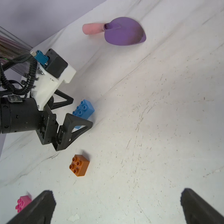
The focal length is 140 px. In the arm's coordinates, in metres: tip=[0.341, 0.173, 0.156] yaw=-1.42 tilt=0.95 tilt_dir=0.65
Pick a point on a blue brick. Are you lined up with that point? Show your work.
Blue brick: pixel (84, 107)
Spot straight below the gripper: (168, 183)
Offset right in the picture ≈ -0.165 m
Offset up in the picture ≈ 0.143 m
Picture right, in the arm's axes = (cos(yaw), sin(yaw)) = (cos(-1.42), sin(-1.42)) = (0.150, -0.989)
Picture up, in the arm's axes = (-sin(yaw), cos(yaw)) = (0.989, 0.150)
Move = offset right · picture right + offset up · picture up = -0.165 · (0.150, -0.989) + 0.143 · (0.989, 0.150) = (0.117, 0.185) m
Goal = tip + move = (0.341, 0.173) + (0.117, 0.185) = (0.458, 0.358) m
Distance to move = √(0.117² + 0.185²) = 0.219 m
Lined up (within 0.02 m)? 0.219 ≥ 0.02, so no
